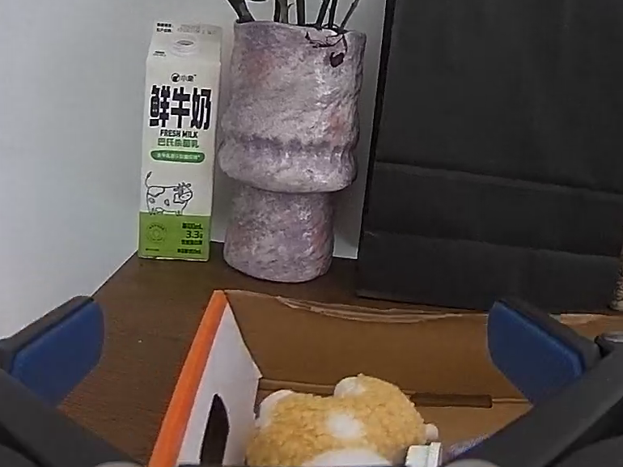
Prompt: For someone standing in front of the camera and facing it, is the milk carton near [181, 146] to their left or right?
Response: right

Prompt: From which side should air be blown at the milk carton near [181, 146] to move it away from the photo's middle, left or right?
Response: right

